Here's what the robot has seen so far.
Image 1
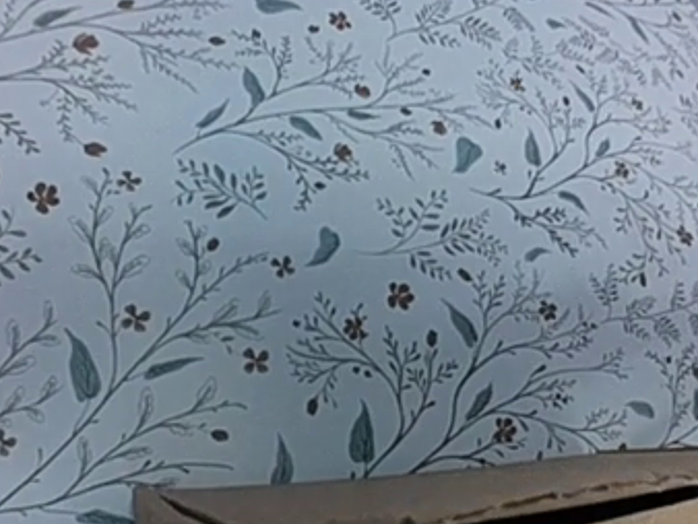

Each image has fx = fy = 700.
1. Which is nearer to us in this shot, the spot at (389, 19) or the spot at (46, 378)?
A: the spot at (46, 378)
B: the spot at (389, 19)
A: the spot at (46, 378)
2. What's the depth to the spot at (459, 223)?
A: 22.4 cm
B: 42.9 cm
B: 42.9 cm
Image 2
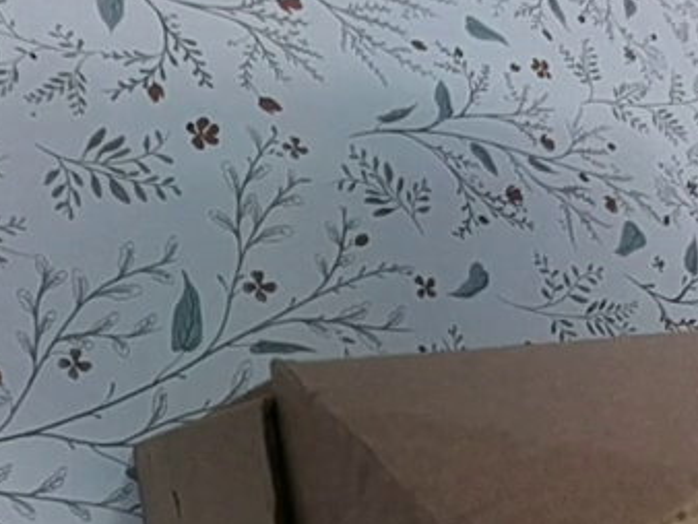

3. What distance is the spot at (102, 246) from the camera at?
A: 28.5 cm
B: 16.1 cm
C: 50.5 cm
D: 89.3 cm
A: 28.5 cm
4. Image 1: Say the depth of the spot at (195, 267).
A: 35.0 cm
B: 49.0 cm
A: 35.0 cm
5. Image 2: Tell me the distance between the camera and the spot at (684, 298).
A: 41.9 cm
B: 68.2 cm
A: 41.9 cm
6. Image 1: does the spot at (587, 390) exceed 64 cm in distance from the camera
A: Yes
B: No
B: No
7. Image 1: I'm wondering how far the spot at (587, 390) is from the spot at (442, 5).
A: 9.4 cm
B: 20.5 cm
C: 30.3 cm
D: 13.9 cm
C: 30.3 cm
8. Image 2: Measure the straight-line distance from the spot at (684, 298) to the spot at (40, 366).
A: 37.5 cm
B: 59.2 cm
A: 37.5 cm
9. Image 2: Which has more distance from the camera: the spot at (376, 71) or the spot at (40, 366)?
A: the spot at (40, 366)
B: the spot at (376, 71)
B: the spot at (376, 71)
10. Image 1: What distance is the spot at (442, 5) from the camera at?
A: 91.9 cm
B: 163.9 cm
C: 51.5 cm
C: 51.5 cm
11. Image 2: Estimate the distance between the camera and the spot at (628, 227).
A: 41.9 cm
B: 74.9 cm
A: 41.9 cm
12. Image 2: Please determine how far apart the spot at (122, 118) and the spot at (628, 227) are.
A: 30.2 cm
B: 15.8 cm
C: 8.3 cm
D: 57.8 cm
A: 30.2 cm
